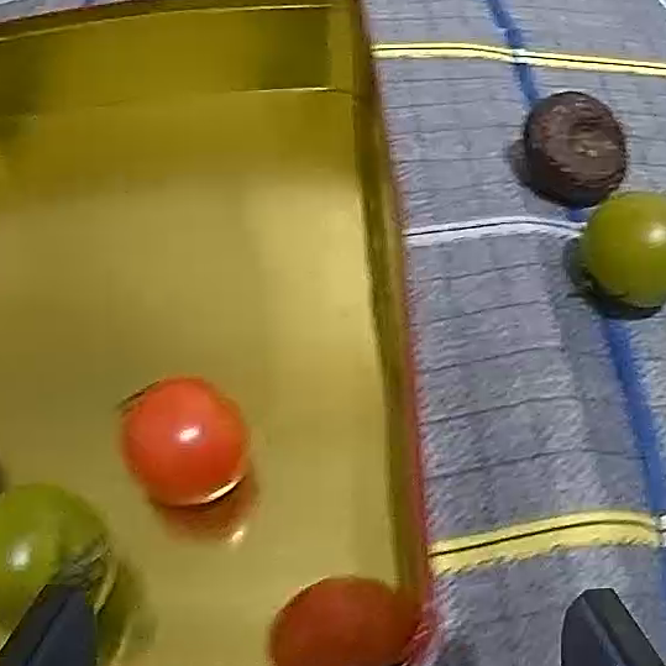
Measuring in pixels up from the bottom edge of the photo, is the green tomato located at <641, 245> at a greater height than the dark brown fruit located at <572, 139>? No.
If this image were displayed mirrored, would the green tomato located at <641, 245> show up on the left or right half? Left.
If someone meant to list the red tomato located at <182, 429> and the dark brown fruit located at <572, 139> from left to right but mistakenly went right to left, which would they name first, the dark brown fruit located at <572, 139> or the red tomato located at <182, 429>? The dark brown fruit.
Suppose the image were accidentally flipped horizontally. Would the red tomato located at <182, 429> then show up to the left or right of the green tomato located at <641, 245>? Right.
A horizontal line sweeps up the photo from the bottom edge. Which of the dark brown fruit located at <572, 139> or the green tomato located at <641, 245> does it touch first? The green tomato.
